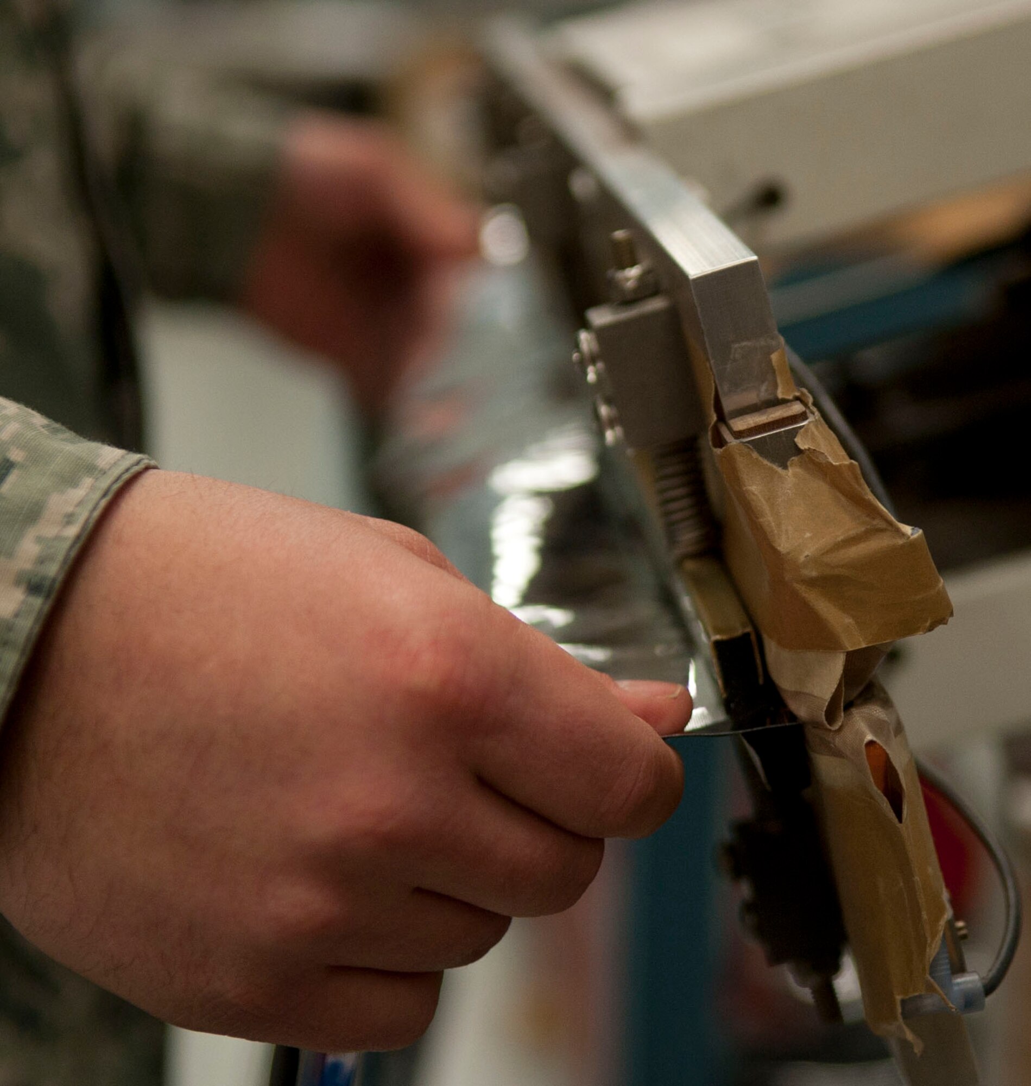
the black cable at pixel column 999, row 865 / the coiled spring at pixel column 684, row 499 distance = 10 cm
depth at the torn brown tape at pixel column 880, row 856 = 28 cm
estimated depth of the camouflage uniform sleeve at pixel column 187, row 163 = 72 cm
